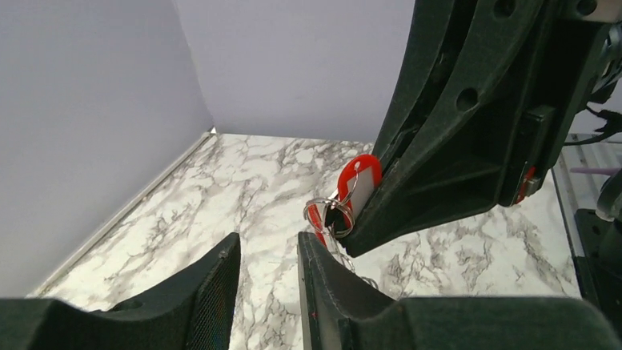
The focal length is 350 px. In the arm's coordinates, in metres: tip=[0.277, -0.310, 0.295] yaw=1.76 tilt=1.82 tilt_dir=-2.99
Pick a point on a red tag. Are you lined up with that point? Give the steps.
Red tag: at (368, 170)
Going straight down, the gripper lands: below the picture
Gap right in the picture: about 0.046 m
Gap up in the picture: about 0.016 m
Picture right, in the arm's axes = (cos(yaw), sin(yaw)) = (cos(1.76), sin(1.76)) = (-0.188, 0.982)
Picture up, in the arm's axes = (-sin(yaw), cos(yaw)) = (-0.982, -0.188)
Move = gap right * picture right + gap up * picture up = 0.046 * (-0.188, 0.982) + 0.016 * (-0.982, -0.188) = (-0.024, 0.042) m
Goal = tip + move = (0.277, -0.310) + (-0.024, 0.042) = (0.253, -0.268) m
Length of the move = sqrt((-0.024)^2 + 0.042^2) = 0.048 m
Lined up (within 0.02 m)? 0.048 >= 0.02, so no
